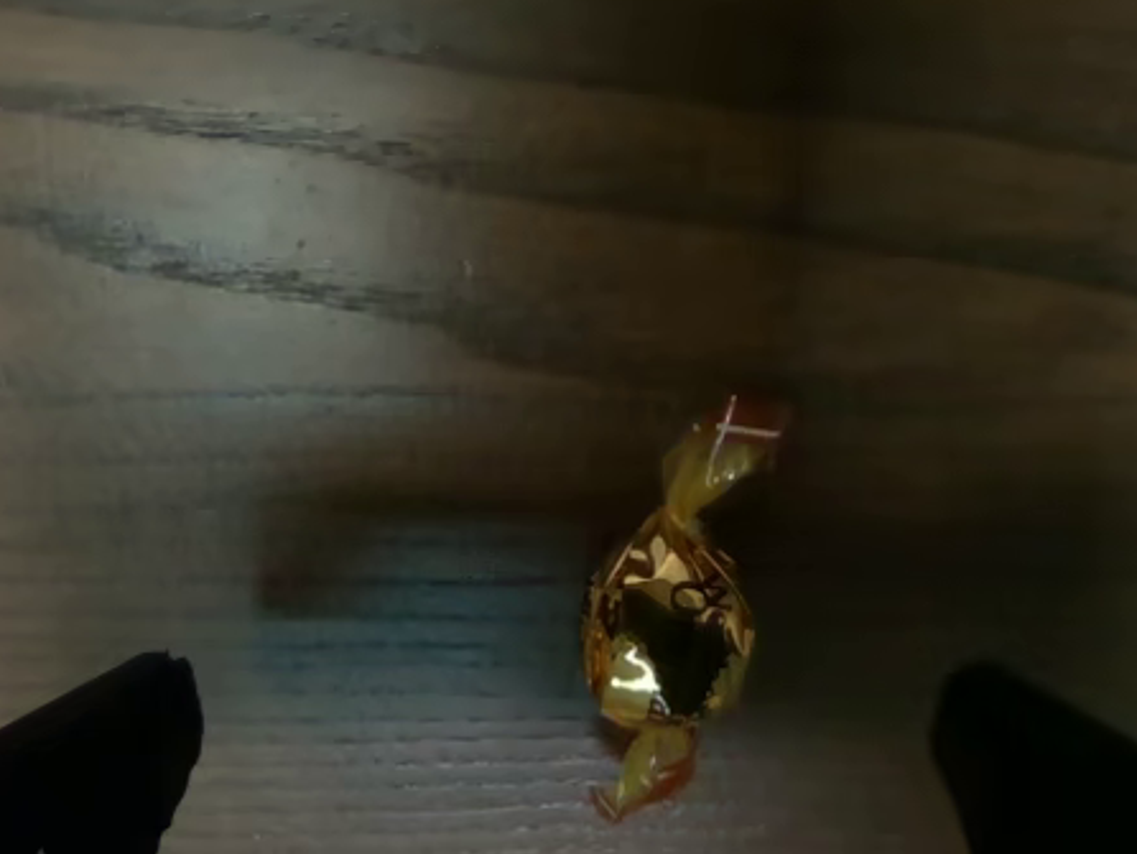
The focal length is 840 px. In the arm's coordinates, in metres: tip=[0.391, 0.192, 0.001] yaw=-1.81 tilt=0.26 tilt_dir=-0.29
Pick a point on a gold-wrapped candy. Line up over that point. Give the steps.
Gold-wrapped candy: at (666, 610)
Spot straight below the gripper: (576, 648)
Gap right in the image ≈ 0.011 m
Gap up in the image ≈ 0.007 m
Image right, in the arm's axes = (cos(yaw), sin(yaw)) = (cos(-1.81), sin(-1.81)) = (-0.237, -0.972)
Image up, in the arm's axes = (-sin(yaw), cos(yaw)) = (0.972, -0.237)
Move = gap right × image right + gap up × image up = 0.011 × (-0.237, -0.972) + 0.007 × (0.972, -0.237) = (0.004, -0.012) m
Goal = tip + move = (0.391, 0.192) + (0.004, -0.012) = (0.395, 0.180) m
Distance to move = √(0.004² + (-0.012)²) = 0.013 m
Lined up before the move (within 0.02 m)? 0.013 < 0.02, so yes
